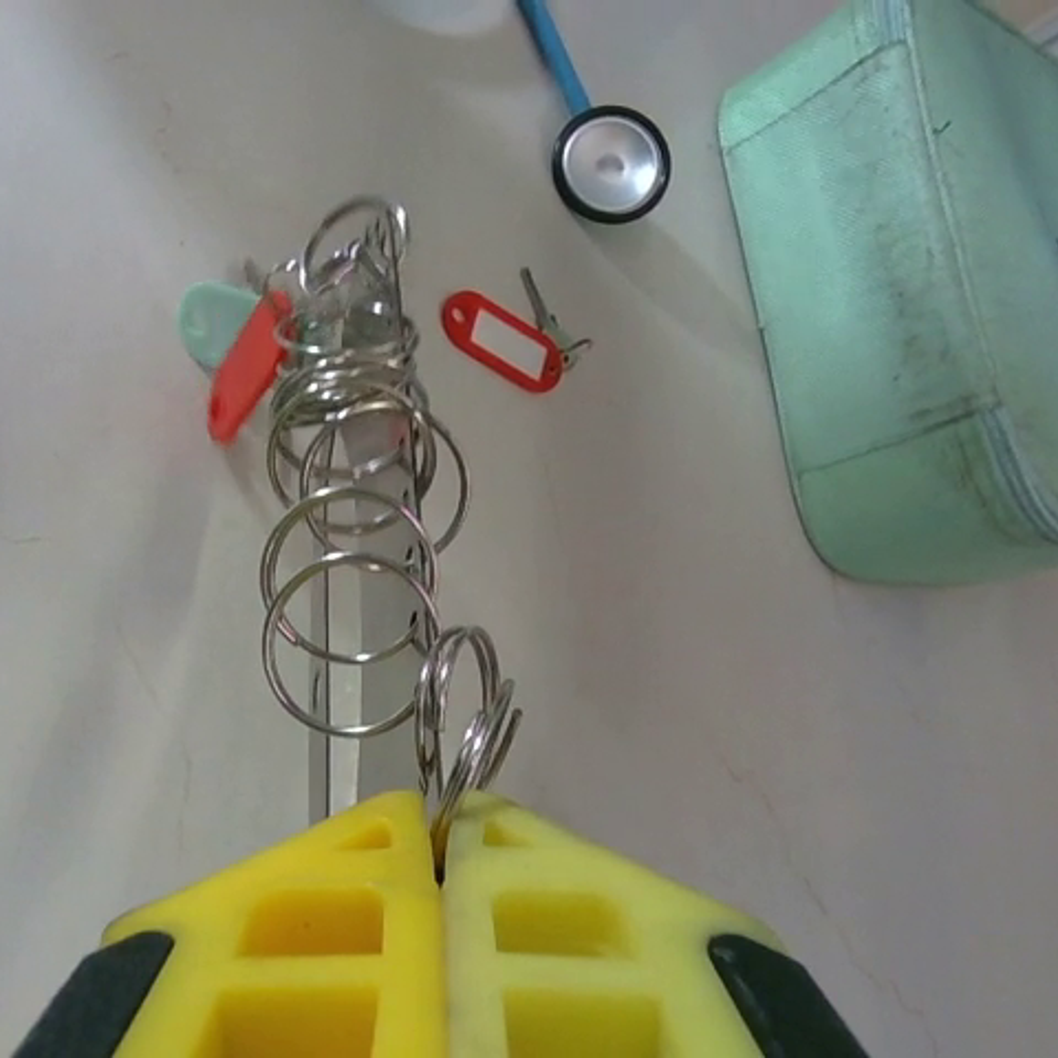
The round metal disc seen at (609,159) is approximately 4.5 centimeters in width.
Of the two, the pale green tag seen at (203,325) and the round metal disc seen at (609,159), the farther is the round metal disc.
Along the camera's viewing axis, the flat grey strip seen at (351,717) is 23.3 centimeters out.
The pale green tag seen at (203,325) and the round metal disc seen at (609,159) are 18.4 centimeters apart.
